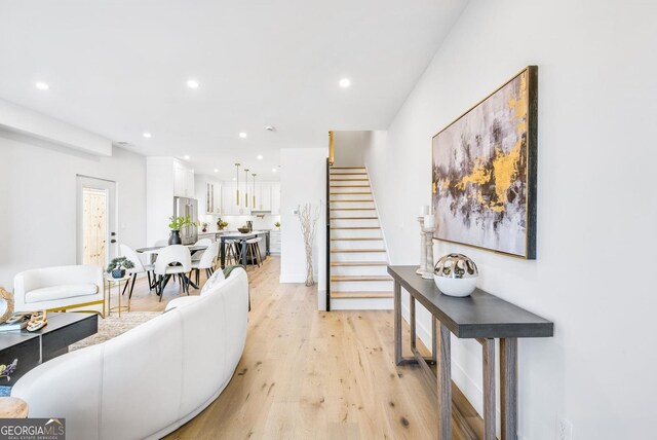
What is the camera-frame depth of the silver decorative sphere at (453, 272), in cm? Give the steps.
Opposite edges: (433, 275), (478, 275)
Actual size across the view ≈ 26.1 cm
Size in the image = 478 - 433 = 45 px
Focal length ≈ 290 px
Depth = focal length * actual size / size in the image = 290 * 26.1 / 45 = 168.2 cm
